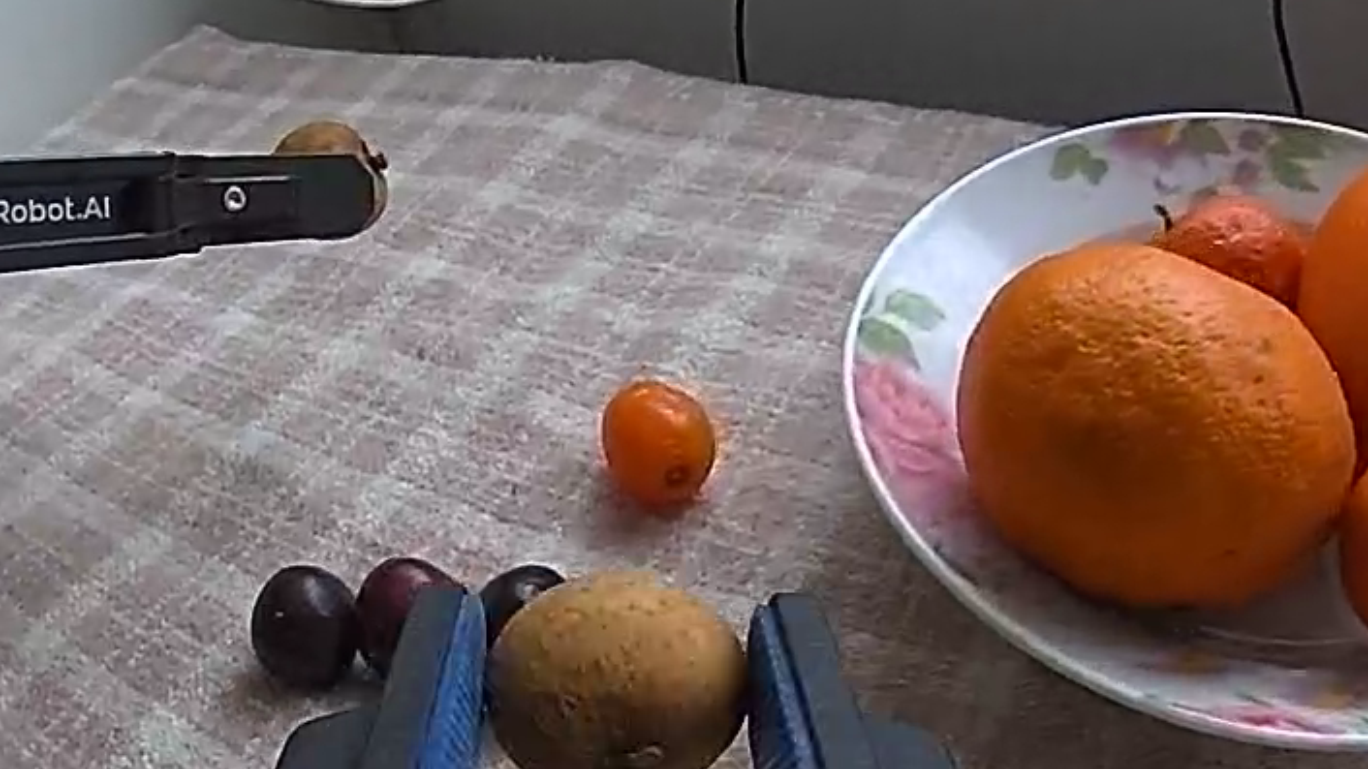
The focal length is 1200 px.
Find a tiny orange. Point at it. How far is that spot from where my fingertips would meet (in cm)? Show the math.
Where the fingertips would meet: at (611, 653), depth ≈ 12.9 cm
Tiny orange: at (663, 440), depth ≈ 25.0 cm
Ahead = object depth − fingertip depth = 25.0 − 12.9 = 12.1 cm
Right of the fingertips ≈ 1.2 cm
Down from the fingertips ≈ -1.2 cm
Total distance = √(ahead² + right² + down²) = √(12.1² + 1.2² + (-1.2)²) = 12.2 cm
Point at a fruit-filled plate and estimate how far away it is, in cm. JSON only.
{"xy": [1287, 669], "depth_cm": 17.0}
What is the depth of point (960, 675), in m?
0.208
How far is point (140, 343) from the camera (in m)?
0.350
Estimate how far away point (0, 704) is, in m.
0.242
